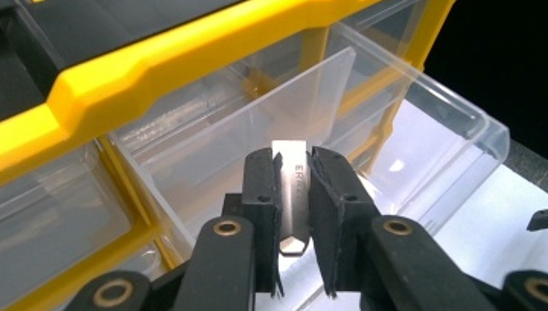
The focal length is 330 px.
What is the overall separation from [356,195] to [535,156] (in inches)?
57.61

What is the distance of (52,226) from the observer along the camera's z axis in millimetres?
131

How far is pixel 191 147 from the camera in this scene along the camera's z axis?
123 mm

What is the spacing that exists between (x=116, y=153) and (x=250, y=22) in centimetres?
7.2

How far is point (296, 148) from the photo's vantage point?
10.7 centimetres

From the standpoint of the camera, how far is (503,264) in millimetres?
405

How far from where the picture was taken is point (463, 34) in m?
1.240

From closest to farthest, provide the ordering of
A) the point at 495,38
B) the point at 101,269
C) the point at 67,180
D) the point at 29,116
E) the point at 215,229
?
1. the point at 215,229
2. the point at 29,116
3. the point at 67,180
4. the point at 101,269
5. the point at 495,38

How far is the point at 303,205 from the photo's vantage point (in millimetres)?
95

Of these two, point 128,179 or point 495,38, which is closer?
point 128,179

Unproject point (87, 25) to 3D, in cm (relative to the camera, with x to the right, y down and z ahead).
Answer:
(-6.9, -4.8, 11.8)

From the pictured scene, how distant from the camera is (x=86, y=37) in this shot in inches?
4.46

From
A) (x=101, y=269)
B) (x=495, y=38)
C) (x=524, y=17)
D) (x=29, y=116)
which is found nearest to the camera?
(x=29, y=116)

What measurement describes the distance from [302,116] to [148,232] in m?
0.102

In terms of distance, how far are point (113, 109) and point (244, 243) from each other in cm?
6.8

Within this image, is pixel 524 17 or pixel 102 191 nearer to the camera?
pixel 102 191

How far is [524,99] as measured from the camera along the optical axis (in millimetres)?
1168

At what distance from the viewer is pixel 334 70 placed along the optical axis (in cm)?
16.2

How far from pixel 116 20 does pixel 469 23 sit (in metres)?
1.388

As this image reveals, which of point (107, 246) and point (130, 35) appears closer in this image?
point (130, 35)

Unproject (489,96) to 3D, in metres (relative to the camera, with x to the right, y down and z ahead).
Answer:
(0.803, -0.219, 1.270)

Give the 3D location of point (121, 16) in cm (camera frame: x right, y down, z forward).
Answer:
(-5.8, -5.3, 12.2)

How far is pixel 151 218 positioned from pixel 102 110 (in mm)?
84
